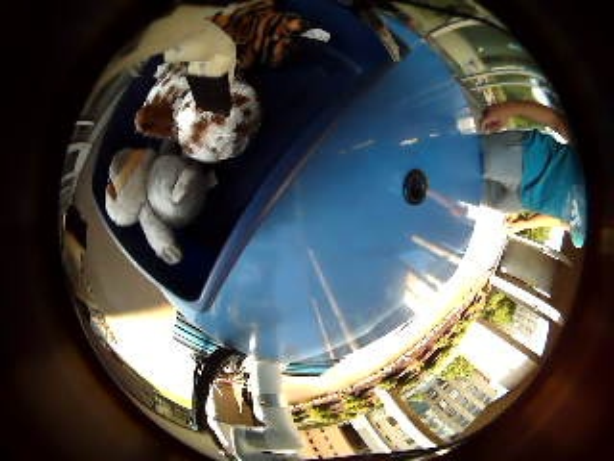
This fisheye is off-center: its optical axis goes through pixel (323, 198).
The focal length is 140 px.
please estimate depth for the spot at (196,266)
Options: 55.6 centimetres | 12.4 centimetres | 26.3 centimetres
12.4 centimetres

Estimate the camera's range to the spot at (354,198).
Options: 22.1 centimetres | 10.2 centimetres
22.1 centimetres

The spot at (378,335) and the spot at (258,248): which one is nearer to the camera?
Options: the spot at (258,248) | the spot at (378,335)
the spot at (258,248)

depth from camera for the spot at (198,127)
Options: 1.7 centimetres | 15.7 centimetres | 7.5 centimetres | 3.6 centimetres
7.5 centimetres

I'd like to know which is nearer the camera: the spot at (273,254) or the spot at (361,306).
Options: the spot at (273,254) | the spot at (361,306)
the spot at (273,254)

